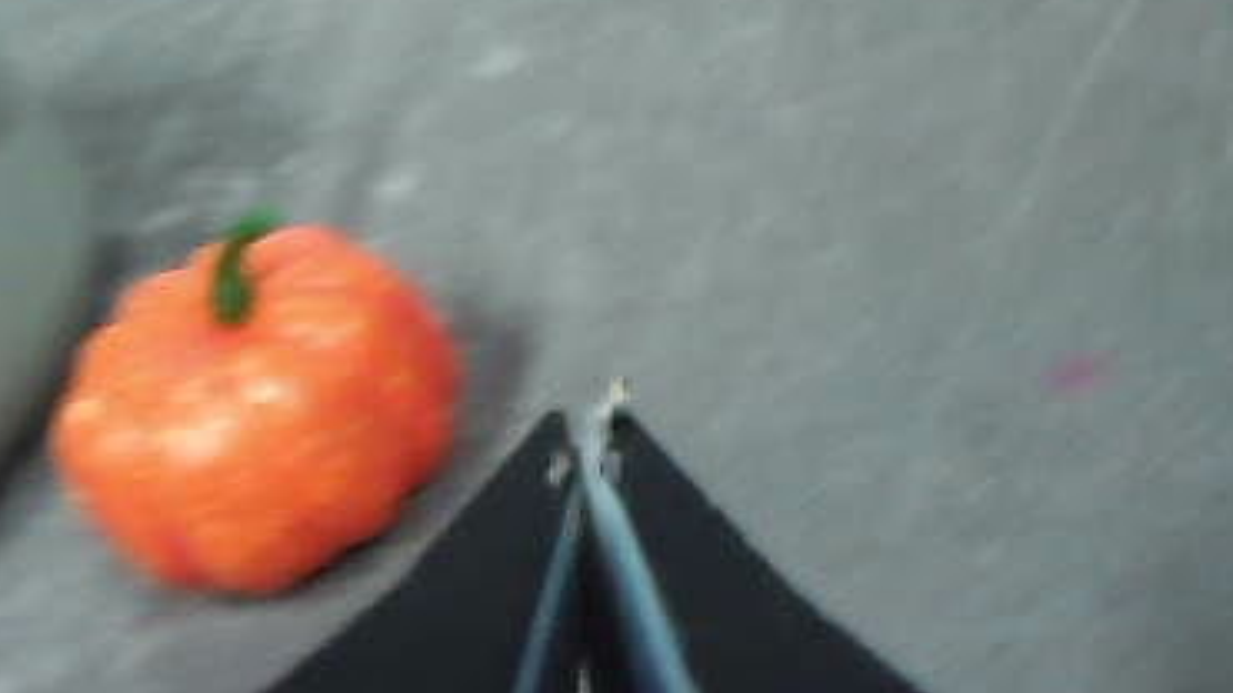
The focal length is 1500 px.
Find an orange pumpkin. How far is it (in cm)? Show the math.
Location: (251, 414)
Opposite edges: (85, 511), (425, 307)
Size in the image = sqrt((425 - 85)**2 + (511 - 307)**2) = 397 px
Actual size ~ 8.1 cm
Distance from the camera = focal length * actual size / size in the image = 1500 * 8.1 / 397 = 30.6 cm
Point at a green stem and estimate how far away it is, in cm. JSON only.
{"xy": [231, 281], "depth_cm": 32.0}
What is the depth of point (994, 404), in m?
0.289
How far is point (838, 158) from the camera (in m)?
0.373
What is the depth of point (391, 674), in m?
0.084
